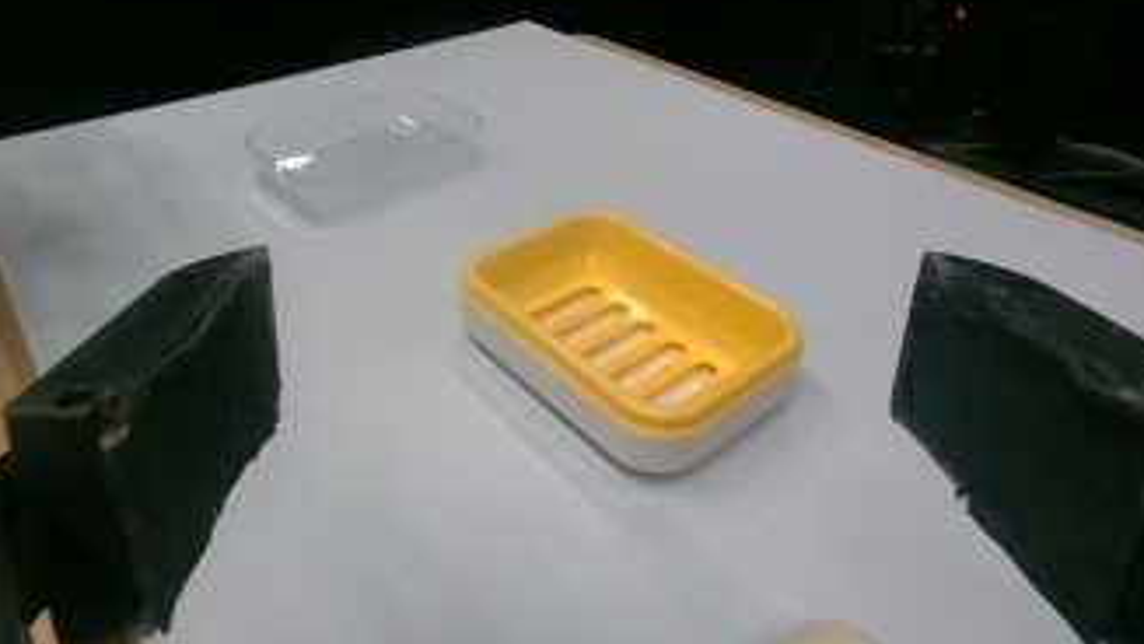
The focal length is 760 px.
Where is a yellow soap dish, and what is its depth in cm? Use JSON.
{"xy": [641, 341], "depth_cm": 33.6}
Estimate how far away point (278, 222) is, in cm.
43.8
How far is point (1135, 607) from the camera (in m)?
0.060
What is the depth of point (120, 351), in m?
0.064
